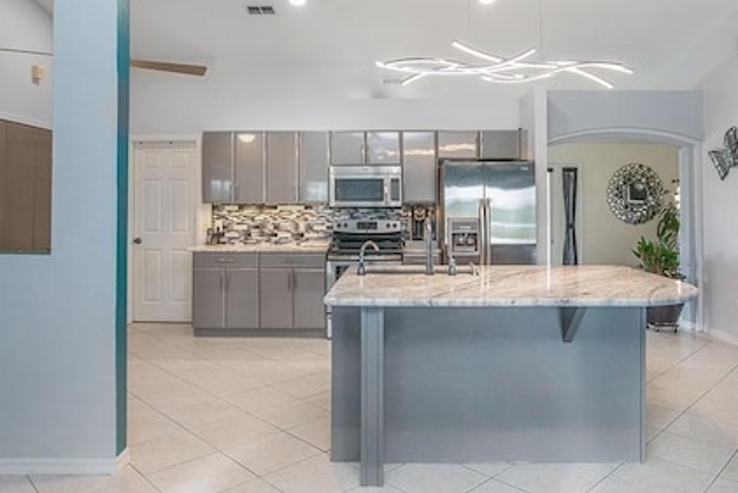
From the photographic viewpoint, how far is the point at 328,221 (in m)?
5.88

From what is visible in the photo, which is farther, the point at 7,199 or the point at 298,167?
the point at 298,167

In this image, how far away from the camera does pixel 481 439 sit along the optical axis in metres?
2.57

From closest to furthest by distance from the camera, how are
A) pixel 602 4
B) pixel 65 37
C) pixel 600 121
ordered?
pixel 65 37
pixel 602 4
pixel 600 121

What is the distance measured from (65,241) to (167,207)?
3.51 meters

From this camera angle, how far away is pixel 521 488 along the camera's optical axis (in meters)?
2.33

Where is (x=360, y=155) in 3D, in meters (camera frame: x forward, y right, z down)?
(5.53, -0.08, -1.07)

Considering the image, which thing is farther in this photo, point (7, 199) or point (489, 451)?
point (7, 199)

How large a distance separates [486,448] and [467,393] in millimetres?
304

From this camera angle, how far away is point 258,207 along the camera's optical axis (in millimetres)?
5926

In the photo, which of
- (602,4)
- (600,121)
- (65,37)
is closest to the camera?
(65,37)

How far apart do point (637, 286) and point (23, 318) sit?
306 centimetres

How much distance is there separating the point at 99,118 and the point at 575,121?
4380mm

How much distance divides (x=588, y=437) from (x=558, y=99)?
12.0 feet

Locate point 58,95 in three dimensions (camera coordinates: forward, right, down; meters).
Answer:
(2.51, -1.55, -0.77)

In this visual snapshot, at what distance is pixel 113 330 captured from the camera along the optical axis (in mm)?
2597

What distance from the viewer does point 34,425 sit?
2.64 m

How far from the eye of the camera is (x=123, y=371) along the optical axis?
2.68m

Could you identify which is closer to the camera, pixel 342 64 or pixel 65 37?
pixel 65 37

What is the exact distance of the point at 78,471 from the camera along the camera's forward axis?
8.62 ft

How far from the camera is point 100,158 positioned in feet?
8.31

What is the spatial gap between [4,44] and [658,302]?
17.1 ft

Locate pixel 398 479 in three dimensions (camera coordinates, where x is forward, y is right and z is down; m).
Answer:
(2.45, 0.16, 1.12)
